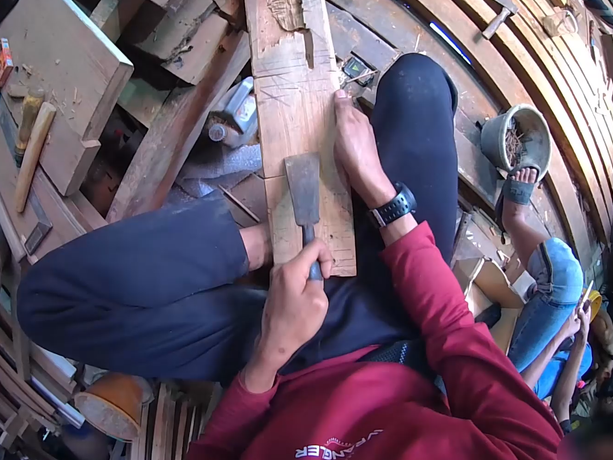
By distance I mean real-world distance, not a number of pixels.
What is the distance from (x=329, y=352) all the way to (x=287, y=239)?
0.575ft

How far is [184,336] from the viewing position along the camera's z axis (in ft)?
1.100

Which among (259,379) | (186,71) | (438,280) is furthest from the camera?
(186,71)

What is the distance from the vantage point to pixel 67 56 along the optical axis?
0.222 metres

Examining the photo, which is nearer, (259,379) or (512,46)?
(259,379)

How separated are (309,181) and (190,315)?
0.234 metres

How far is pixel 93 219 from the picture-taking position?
19.85 inches

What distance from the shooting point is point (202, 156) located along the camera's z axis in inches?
34.27

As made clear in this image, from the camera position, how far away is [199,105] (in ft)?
1.718

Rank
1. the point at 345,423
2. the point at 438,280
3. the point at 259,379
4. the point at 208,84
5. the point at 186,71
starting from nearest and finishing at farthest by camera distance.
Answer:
the point at 345,423, the point at 259,379, the point at 438,280, the point at 186,71, the point at 208,84

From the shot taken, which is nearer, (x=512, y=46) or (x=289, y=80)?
(x=289, y=80)

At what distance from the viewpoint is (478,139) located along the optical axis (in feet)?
3.019

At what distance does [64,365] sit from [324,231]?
3.586 ft

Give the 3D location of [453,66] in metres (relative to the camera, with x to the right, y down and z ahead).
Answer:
(0.563, -0.594, 0.823)

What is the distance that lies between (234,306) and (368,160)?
0.889 feet

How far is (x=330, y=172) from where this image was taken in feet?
1.224

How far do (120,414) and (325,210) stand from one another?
1.215 metres

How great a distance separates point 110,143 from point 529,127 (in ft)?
5.298

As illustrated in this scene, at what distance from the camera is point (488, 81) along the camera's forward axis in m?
0.796

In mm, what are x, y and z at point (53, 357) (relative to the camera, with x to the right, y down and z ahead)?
(-932, 499, 661)

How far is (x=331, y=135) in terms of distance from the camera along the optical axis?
359mm

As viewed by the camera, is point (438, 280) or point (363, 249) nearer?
point (438, 280)

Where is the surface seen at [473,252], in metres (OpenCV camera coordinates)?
(0.396, 0.056, 0.590)
